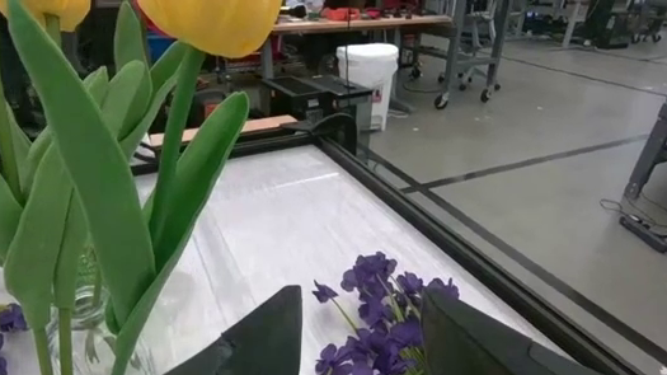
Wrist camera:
gripper-frame in-plane fingertip move to the yellow tulip seen at (224, 26):
left 3 cm, up 7 cm
the green stem seen at (40, 336) lateral side vs the fingertips:
left
axial distance tip to the green stem seen at (40, 336):
4 cm
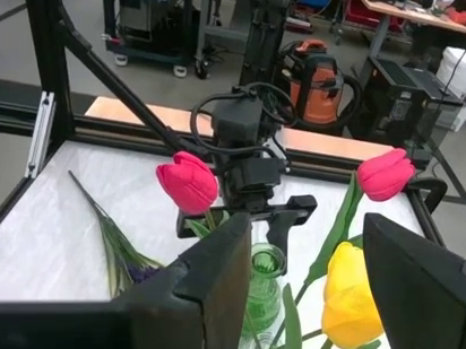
gripper-frame in-plane fingertip move to the yellow tulip seen at (352, 326):
right 3 cm, down 9 cm
the pink tulip seen at (188, 182) lateral side vs the fingertips:
left
axial distance tip to the pink tulip seen at (188, 182):
13 cm
